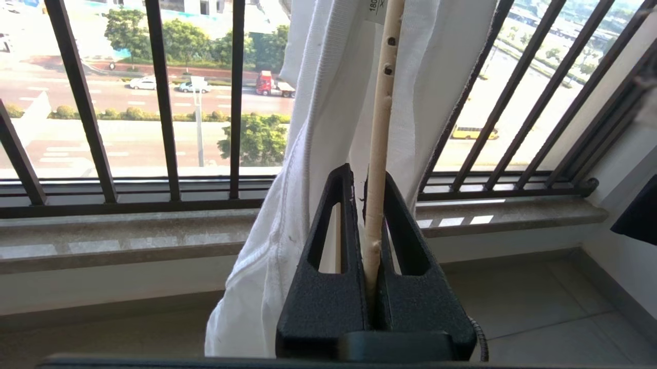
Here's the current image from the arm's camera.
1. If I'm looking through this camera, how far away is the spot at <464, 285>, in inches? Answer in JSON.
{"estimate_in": 49.0}
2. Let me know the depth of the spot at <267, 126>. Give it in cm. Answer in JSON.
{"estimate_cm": 80.3}
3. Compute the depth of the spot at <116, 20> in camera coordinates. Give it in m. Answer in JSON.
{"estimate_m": 0.564}
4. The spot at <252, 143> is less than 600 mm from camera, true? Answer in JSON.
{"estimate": false}
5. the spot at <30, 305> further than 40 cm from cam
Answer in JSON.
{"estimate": true}
